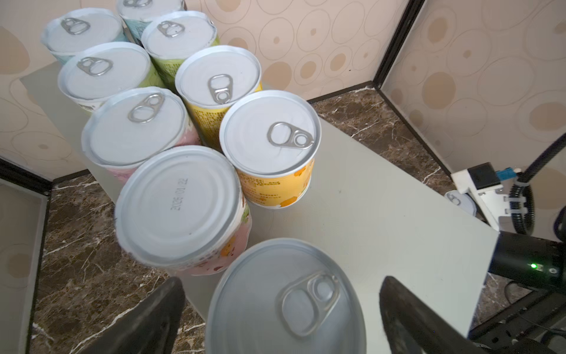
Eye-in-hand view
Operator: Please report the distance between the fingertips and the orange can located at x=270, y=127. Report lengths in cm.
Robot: 10.3 cm
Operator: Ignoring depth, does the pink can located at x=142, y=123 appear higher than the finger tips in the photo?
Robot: yes
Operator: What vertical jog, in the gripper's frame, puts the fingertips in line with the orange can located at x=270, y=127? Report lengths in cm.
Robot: 5.2 cm up
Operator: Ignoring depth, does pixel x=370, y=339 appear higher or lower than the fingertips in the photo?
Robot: lower
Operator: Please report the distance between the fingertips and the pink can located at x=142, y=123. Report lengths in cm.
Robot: 15.0 cm
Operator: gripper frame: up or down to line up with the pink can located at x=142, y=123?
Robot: up
